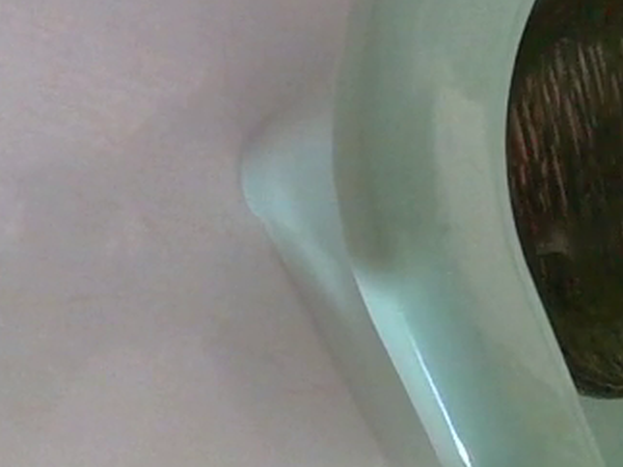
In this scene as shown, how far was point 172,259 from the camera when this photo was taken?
0.25 metres

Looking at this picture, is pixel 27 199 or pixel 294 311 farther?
pixel 294 311

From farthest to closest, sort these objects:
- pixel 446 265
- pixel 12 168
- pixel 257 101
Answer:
pixel 257 101, pixel 12 168, pixel 446 265

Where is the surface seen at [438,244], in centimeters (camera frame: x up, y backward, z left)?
(-0.1, -6.8, -1.2)

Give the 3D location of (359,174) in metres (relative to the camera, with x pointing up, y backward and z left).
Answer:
(0.005, -0.072, -0.005)

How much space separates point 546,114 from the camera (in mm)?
246

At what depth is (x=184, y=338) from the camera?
255mm

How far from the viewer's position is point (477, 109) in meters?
0.07

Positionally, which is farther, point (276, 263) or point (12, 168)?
point (276, 263)

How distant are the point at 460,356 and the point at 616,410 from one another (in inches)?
10.68

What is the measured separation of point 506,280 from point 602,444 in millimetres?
273

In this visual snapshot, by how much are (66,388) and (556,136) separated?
17.9 centimetres

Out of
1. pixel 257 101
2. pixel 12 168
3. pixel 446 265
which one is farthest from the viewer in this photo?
pixel 257 101

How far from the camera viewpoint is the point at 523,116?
243mm

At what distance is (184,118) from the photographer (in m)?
0.25

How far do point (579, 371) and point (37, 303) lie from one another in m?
0.18

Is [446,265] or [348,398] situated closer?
[446,265]

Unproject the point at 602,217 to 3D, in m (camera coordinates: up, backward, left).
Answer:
(0.006, -0.256, -0.101)

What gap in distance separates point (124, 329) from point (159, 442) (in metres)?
0.04

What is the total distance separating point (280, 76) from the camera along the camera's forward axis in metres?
0.26

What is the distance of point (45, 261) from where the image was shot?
0.794ft

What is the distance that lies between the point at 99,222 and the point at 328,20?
0.336 feet

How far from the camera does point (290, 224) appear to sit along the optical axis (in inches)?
10.29
